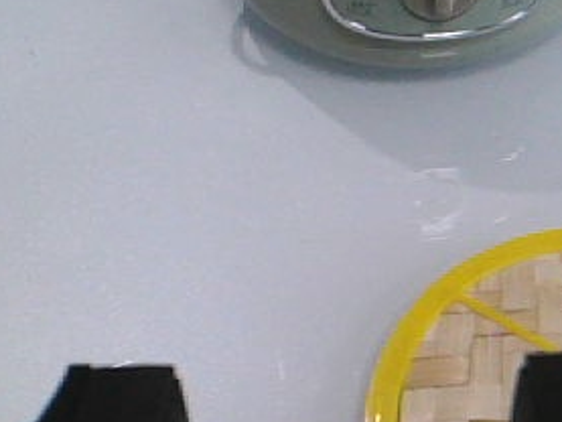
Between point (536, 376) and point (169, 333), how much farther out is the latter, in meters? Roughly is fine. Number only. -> 0.38
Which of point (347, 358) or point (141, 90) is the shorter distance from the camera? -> point (347, 358)
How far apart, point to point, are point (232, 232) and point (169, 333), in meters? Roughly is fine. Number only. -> 0.07
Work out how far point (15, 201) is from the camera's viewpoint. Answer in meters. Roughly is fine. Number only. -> 0.55
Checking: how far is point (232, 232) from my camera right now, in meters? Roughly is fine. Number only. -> 0.52
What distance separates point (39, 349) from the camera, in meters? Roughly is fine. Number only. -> 0.48
